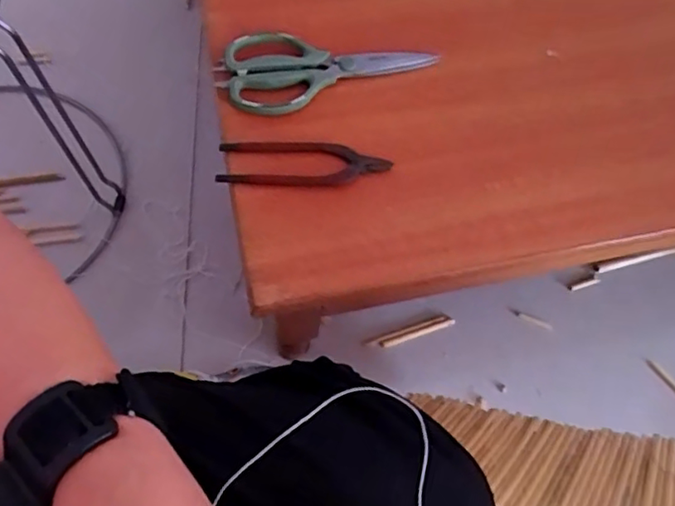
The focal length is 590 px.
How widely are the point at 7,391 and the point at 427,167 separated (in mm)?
414

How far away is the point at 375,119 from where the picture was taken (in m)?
0.588

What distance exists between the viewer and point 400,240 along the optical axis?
1.706ft

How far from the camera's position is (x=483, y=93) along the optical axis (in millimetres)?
605

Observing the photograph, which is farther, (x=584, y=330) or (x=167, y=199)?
(x=167, y=199)

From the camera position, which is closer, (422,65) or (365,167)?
(365,167)

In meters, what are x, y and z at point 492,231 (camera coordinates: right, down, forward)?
(0.141, -0.019, 0.536)

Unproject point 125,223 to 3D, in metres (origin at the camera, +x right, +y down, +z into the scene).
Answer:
(-0.279, -0.039, 0.778)

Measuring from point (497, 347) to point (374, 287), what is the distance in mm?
283

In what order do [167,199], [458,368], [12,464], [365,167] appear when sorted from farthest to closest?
1. [167,199]
2. [458,368]
3. [365,167]
4. [12,464]

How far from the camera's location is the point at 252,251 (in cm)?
50.2

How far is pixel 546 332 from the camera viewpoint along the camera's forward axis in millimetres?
738

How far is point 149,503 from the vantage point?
21.5 cm

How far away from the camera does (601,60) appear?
0.627 m

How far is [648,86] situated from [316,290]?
42.8cm

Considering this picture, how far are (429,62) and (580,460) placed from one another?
412mm

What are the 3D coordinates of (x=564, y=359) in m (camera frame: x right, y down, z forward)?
(0.277, 0.130, 0.724)

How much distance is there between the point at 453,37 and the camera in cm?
64.1

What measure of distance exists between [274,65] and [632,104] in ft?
1.220

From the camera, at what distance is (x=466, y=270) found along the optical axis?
51.2cm

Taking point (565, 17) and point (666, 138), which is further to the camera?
point (565, 17)

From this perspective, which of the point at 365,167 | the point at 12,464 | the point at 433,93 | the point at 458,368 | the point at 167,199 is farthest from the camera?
the point at 167,199

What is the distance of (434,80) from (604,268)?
0.350 meters
